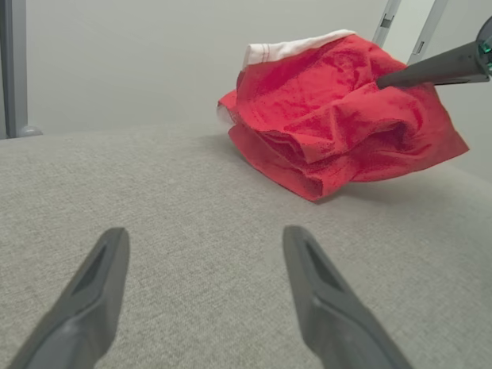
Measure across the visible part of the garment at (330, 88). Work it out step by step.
Actual size ≈ 13.1 cm
Edge pixels: (315, 37), (358, 181)
Size in the image = √((358 − 315)² + (181 − 37)²) = 150 px
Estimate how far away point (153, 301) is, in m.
0.17
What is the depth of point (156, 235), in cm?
21.7
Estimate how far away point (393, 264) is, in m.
0.24
